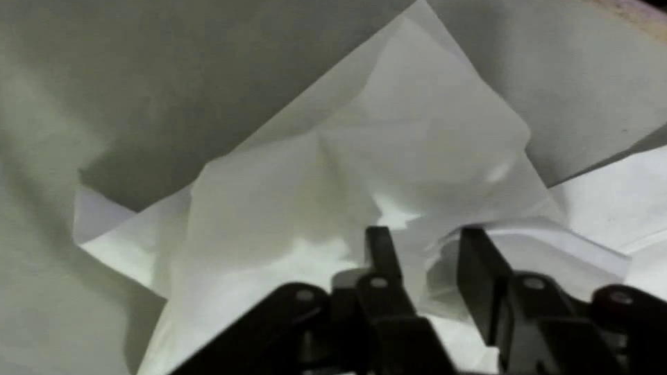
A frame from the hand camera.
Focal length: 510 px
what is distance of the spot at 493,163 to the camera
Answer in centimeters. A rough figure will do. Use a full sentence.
The spot at 493,163 lies at roughly 19 cm from the camera.
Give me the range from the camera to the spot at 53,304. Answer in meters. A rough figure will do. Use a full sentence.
Relative to the camera, the spot at 53,304 sits at a depth of 0.22 m.
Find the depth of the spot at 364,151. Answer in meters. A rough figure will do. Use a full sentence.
From where the picture was taken, the spot at 364,151 is about 0.18 m away.
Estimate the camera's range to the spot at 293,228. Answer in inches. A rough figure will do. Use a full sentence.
The range from the camera to the spot at 293,228 is 7 in.
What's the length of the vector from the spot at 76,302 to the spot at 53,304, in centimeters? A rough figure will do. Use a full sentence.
Between the spot at 76,302 and the spot at 53,304, the distance is 1 cm.
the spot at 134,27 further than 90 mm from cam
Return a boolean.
true
